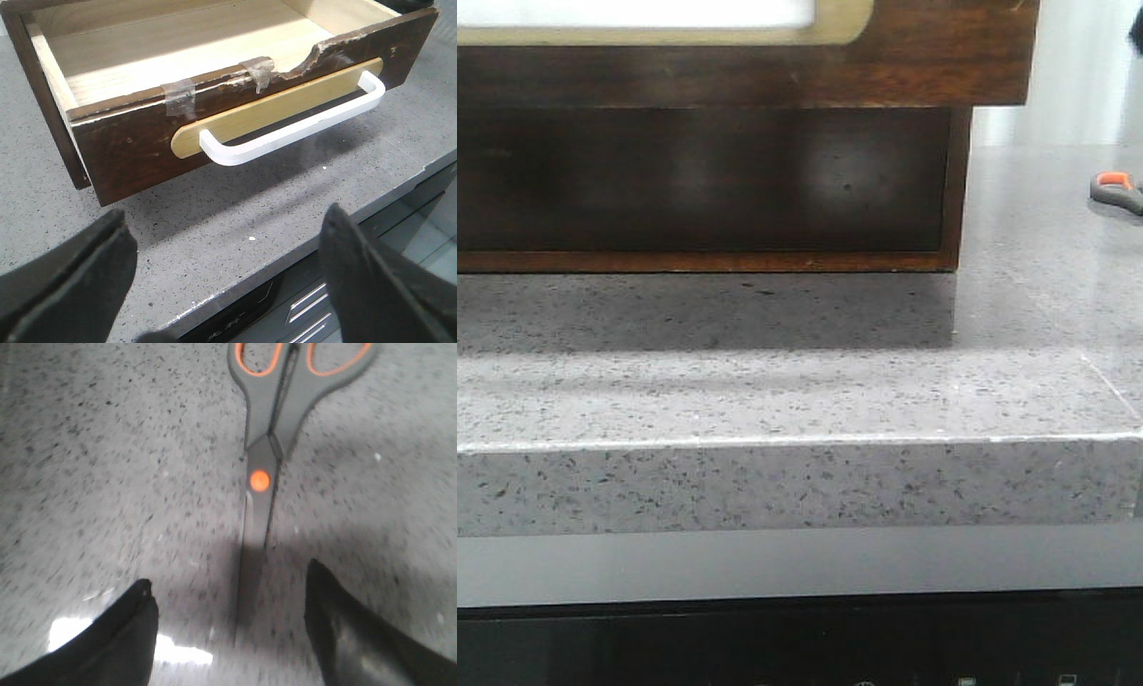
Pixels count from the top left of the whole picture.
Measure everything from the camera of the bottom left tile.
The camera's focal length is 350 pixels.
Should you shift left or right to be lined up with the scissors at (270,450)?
Right, I think.
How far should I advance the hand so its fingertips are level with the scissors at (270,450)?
Around 8.1 centimeters forward.
